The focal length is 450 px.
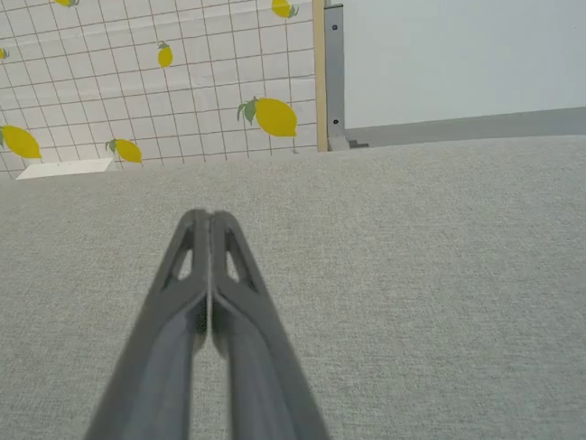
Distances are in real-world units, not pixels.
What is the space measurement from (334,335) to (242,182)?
0.183m

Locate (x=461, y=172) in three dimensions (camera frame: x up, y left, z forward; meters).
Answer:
(0.039, -0.130, 0.385)

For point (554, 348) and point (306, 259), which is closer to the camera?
point (554, 348)

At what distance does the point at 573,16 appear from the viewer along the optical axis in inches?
39.30

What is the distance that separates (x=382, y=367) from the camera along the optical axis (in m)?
0.230

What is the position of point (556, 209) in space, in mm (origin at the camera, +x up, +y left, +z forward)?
(9, -170, 336)

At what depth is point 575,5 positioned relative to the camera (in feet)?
3.235

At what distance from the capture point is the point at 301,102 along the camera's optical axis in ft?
2.899

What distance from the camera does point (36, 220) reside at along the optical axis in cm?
34.7

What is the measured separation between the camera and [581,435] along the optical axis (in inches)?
8.16

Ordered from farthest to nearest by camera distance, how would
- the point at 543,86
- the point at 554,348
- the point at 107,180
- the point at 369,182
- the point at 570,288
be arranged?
the point at 543,86 > the point at 107,180 > the point at 369,182 > the point at 570,288 > the point at 554,348

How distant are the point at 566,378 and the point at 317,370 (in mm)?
107

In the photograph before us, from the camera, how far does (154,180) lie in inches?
15.97

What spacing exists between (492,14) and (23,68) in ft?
3.211

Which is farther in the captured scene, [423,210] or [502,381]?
[423,210]

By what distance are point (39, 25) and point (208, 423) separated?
861 millimetres

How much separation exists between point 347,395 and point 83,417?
0.124 meters

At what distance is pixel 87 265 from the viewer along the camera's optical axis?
0.295 m

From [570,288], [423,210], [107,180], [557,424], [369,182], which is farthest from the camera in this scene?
[107,180]

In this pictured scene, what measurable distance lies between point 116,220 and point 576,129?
1132 mm

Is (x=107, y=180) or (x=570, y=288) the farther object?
(x=107, y=180)

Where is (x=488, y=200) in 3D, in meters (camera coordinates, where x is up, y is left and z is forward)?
(0.015, -0.133, 0.347)

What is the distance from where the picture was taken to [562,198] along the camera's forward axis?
1.142 feet
